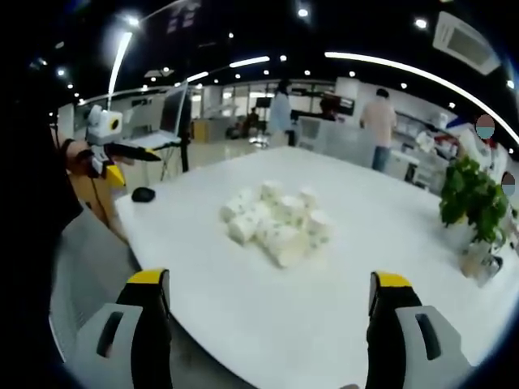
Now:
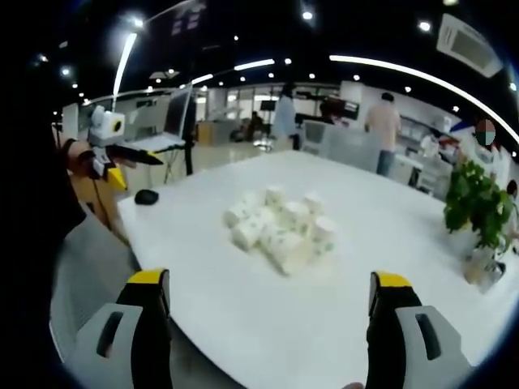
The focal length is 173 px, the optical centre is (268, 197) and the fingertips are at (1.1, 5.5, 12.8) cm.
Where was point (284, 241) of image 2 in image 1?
[279, 234]
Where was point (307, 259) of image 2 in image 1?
[303, 252]
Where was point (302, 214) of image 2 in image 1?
[297, 208]
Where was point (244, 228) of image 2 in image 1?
[240, 222]
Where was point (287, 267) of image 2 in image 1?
[283, 259]
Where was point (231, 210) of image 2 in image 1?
[227, 205]
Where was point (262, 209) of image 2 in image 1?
[258, 204]
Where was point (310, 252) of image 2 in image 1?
[305, 245]
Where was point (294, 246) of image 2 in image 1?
[290, 239]
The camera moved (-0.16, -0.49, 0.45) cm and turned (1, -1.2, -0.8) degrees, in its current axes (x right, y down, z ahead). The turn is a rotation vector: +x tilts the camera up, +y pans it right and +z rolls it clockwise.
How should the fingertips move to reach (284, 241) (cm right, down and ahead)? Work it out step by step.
Same point in image 1: (279, 234)
Lens distortion: small
Without the rotation = (279, 234) rotated by (-1, 1.2, 0.8) degrees = (282, 237)
Parallax in y = 237 - 241 = -4 px, too small to triangulate
Depth by eye ≈ 28.6 cm
Right of the camera = (x - centre x) · depth / focal length = (284 - 268) · 28.6 / 173 = 2.6 cm
Down from the camera = (y - centre y) · depth / focal length = (241 - 197) · 28.6 / 173 = 7.3 cm
Offset = (right, down, depth) - fingertips = (2.6, 7.3, 28.6) - (1.1, 5.5, 12.8) = (1.5, 1.8, 15.8) cm
Would the fingertips close on that exact spot? no
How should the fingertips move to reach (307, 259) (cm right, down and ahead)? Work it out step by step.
Same point in image 1: (303, 252)
Lens distortion: small
Without the rotation = (303, 252) rotated by (-1, 1.2, 0.8) degrees = (306, 256)
Parallax in y = 256 - 259 = -3 px, too small to triangulate
Depth by eye ≈ 31.8 cm
Right of the camera ≈ 7.7 cm
Down from the camera ≈ 12.2 cm
Offset = (right, down, depth) - fingertips = (7.7, 12.2, 31.8) - (1.1, 5.5, 12.8) = (6.6, 6.7, 19.0) cm
Would the fingertips close on that exact spot? no
